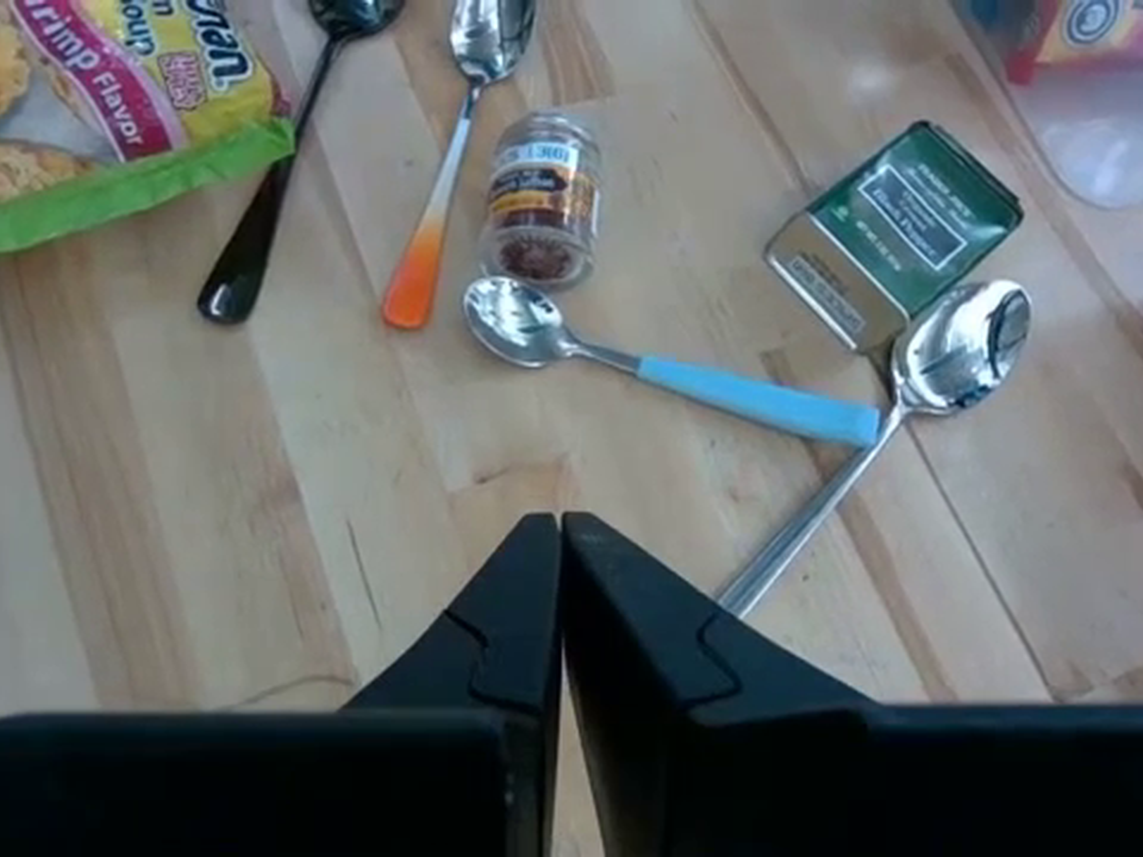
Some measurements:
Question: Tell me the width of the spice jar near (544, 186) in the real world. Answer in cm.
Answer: The real width of the spice jar near (544, 186) is roughly 3.8 cm.

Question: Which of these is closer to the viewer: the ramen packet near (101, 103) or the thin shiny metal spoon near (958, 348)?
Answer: Comparing the ramen packet near (101, 103) with the thin shiny metal spoon near (958, 348), the nearer to the camera is the ramen packet.

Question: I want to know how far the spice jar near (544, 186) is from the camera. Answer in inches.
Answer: Relative to the camera, the spice jar near (544, 186) sits at a depth of 10.2 in.

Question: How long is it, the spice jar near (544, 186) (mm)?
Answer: Along its longest axis, the spice jar near (544, 186) measures 61 mm.

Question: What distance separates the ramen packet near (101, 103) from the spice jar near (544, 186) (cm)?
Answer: The straight-line distance between the ramen packet near (101, 103) and the spice jar near (544, 186) is 14.0 cm.

